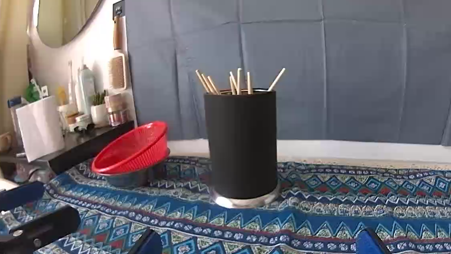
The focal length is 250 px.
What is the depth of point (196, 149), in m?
0.704
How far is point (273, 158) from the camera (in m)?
0.369
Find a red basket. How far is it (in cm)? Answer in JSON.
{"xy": [142, 151], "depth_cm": 38.9}
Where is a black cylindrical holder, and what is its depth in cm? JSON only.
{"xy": [239, 123], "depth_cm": 32.4}
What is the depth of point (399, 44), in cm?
46.8
